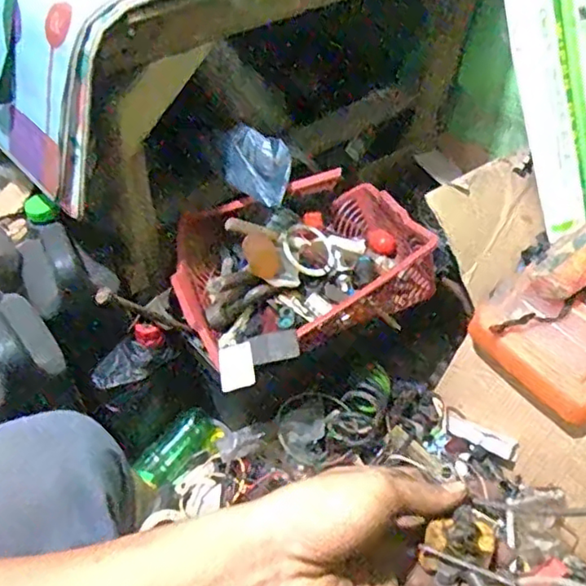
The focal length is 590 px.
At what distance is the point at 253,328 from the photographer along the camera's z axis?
745 mm

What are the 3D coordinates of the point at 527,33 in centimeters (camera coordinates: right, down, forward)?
(32.6, -36.2, 82.5)

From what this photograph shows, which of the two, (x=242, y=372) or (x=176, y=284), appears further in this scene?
(x=176, y=284)

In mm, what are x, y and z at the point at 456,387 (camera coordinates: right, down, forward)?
(240, 138, 890)

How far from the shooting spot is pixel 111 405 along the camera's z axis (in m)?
0.779

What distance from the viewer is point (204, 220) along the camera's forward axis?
813 millimetres

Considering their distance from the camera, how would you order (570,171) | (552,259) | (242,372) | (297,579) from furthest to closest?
1. (570,171)
2. (552,259)
3. (242,372)
4. (297,579)

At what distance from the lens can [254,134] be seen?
74.1 centimetres

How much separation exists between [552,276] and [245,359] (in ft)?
1.339

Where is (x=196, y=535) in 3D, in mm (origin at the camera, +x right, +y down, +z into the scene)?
(-48, 119, 294)

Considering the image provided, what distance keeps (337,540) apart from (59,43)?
1.828 feet

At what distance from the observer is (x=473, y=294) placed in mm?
866

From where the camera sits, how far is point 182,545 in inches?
11.51

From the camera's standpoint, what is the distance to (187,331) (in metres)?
0.783

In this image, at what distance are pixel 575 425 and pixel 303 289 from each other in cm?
36.9

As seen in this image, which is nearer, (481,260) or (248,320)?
(248,320)

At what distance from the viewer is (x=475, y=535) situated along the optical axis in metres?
0.329

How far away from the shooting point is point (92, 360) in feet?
2.466

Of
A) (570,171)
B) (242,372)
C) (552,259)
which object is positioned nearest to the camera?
(242,372)

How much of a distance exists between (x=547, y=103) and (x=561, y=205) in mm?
154

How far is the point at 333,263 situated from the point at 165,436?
0.342 meters

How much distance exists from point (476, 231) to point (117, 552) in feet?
2.343

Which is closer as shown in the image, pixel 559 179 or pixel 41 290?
pixel 41 290
